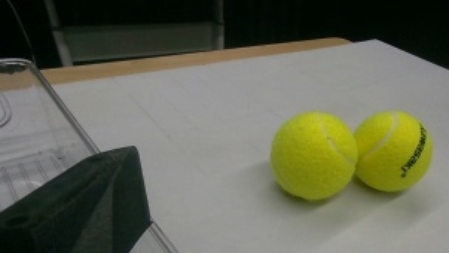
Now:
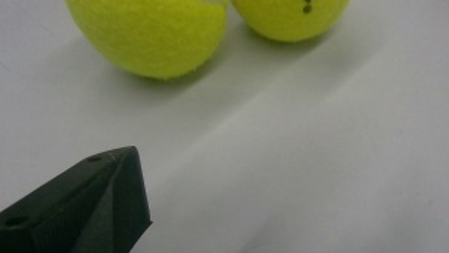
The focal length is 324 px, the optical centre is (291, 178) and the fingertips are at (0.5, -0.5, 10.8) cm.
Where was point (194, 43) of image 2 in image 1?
[332, 181]
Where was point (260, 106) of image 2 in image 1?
[364, 228]
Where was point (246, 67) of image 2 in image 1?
[353, 202]
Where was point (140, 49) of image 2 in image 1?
[300, 178]
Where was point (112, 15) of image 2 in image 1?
[288, 153]
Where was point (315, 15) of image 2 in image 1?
[407, 179]
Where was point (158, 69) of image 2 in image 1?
[306, 192]
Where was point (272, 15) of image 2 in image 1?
[381, 175]
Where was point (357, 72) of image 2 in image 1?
[427, 216]
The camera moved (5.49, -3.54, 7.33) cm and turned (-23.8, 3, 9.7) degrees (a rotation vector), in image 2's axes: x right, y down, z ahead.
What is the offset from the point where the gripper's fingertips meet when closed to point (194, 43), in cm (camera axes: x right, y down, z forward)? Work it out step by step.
Same point in image 1: (332, 181)
Lens distortion: small
Corrected for the turn = (332, 181) rotated by (23.8, -3, -9.7) degrees = (305, 33)
Shift in x = 305 - 194 = 111 px
Pixels from centre = 305 - 291 = 14 px
Depth = (focal length × move right - pixels from centre × move ahead) / shift = (324 × 5.49 - 14 × 7.33) / 111 = (1778.76 - 102.62) / 111 = 1676.14 / 111 = 15.1 cm
Right of the camera = (x - centre x) × depth / focal length = (194 - 291) × 15.1 / 324 = -4.5 cm
Down from the camera = (y - centre y) × depth / focal length = (43 - 178) × 15.1 / 324 = -6.3 cm
From the fingertips = (right, down, depth) - fingertips = (-4.5, -6.3, 15.1) - (0.5, -0.5, 10.8) = (-5.0, -5.8, 4.3) cm
Would closing now pinch that exact spot? no
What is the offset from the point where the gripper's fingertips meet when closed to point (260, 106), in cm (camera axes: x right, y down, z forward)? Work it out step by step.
Same point in image 1: (364, 228)
Lens distortion: small
Corrected for the turn = (364, 228) rotated by (23.8, -3, -9.7) degrees = (344, 80)
Shift in x = 344 - 260 = 84 px
Pixels from centre = 344 - 291 = 53 px
Depth = (focal length × move right - pixels from centre × move ahead) / shift = (324 × 5.49 - 53 × 7.33) / 84 = (1778.76 - 388.49) / 84 = 1390.27 / 84 = 16.6 cm
Right of the camera = (x - centre x) × depth / focal length = (260 - 291) × 16.6 / 324 = -1.6 cm
Down from the camera = (y - centre y) × depth / focal length = (106 - 178) × 16.6 / 324 = -3.7 cm
From the fingertips = (right, down, depth) - fingertips = (-1.6, -3.7, 16.6) - (0.5, -0.5, 10.8) = (-2.1, -3.2, 5.8) cm
Would closing now pinch that exact spot? no
